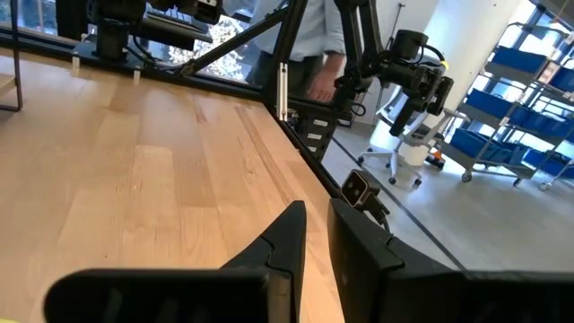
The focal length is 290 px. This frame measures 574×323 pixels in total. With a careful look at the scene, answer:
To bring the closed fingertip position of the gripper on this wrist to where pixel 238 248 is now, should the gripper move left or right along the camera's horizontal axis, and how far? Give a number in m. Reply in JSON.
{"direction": "left", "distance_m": 0.063}

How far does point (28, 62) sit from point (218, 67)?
1.229 feet

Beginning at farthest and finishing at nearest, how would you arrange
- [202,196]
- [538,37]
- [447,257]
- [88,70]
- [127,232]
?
[538,37] > [447,257] > [88,70] > [202,196] > [127,232]

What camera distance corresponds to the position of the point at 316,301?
27.5 centimetres

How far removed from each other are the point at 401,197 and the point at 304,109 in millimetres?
1716

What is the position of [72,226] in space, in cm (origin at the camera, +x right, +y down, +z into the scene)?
(-19.4, 5.5, 25.6)

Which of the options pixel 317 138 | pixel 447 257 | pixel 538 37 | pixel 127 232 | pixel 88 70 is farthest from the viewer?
pixel 538 37

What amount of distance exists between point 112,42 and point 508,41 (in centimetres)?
375.4

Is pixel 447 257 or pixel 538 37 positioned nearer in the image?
pixel 447 257

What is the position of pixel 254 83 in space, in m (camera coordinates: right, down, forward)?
(-0.097, -0.221, 0.796)

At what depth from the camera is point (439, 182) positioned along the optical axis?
284.0 cm

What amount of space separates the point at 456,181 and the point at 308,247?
10.493ft

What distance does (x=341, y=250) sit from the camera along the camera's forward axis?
3.24 inches

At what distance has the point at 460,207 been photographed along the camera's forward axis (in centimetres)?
246.2

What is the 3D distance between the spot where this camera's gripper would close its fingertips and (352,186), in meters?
0.332

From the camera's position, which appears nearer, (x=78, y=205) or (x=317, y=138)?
(x=78, y=205)

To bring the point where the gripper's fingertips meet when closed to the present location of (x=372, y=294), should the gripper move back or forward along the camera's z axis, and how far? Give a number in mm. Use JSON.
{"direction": "back", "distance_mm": 49}

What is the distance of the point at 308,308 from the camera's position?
0.264 metres

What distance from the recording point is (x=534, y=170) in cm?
349.1

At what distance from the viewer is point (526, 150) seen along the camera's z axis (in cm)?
341.1

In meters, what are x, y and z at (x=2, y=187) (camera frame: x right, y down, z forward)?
(-0.268, 0.021, 0.268)

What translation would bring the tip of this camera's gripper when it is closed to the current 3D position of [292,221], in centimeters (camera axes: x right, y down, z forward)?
(-0.9, -0.3, -2.6)

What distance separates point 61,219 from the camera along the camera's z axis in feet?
0.848

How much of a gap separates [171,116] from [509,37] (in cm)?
376.2

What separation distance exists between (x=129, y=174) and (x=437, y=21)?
3251mm

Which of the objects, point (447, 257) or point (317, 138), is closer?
point (317, 138)

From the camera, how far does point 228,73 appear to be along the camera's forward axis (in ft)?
2.533
